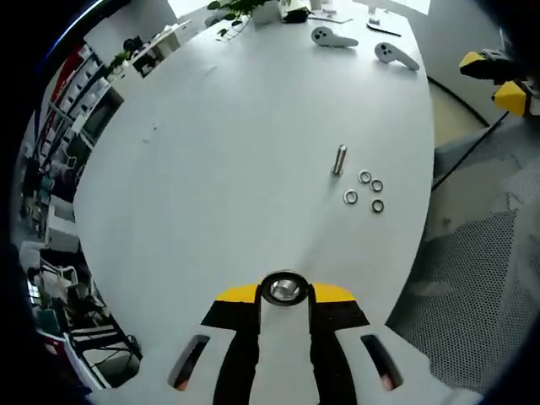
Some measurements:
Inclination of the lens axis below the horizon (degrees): 69°
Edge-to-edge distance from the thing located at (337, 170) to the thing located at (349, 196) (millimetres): 22 millimetres
